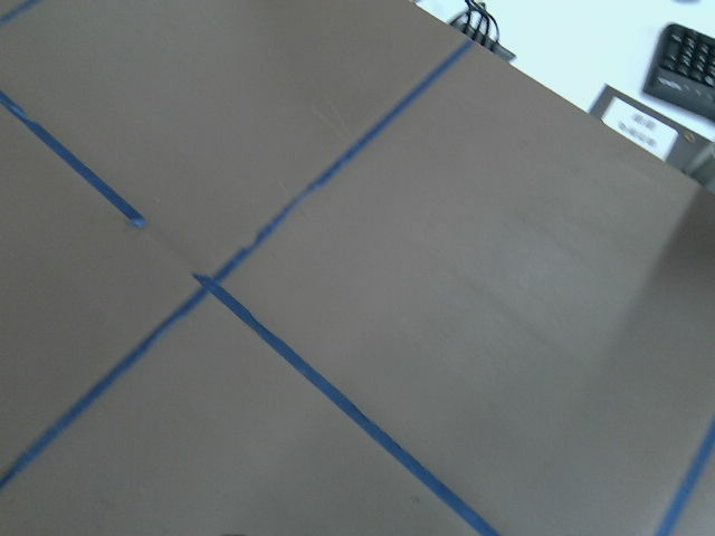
### When you look at this picture and think about how far things are from the camera, which would you say is nearer, the surface at (x=161, y=518) or the surface at (x=143, y=152)?
The surface at (x=161, y=518).

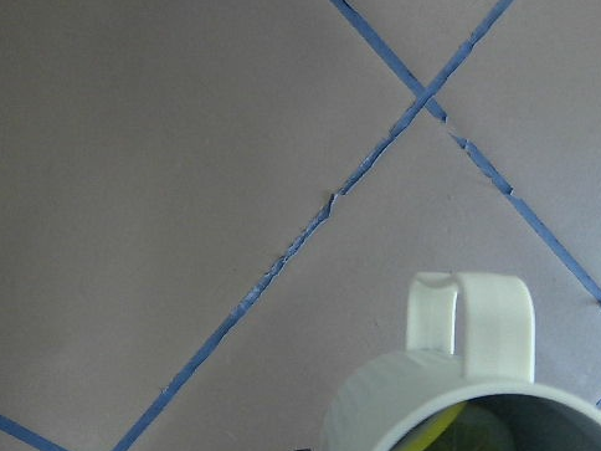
### When you look at this picture and think about how far things are from the camera, which would you say is nearer, the surface at (x=425, y=86) or the surface at (x=404, y=355)?
The surface at (x=404, y=355).

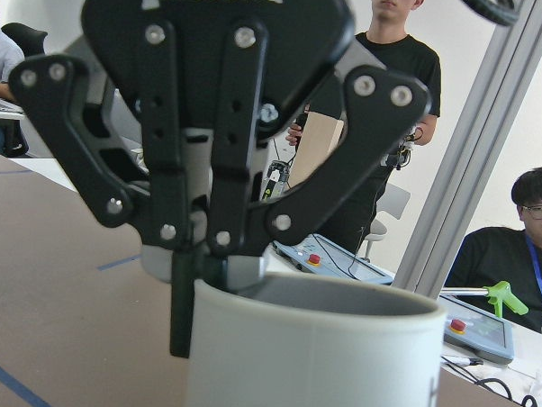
### When you look at this picture and think about how far things are from the camera, which would you say is nearer, the surface at (x=142, y=373) or the surface at (x=518, y=351)?
The surface at (x=142, y=373).

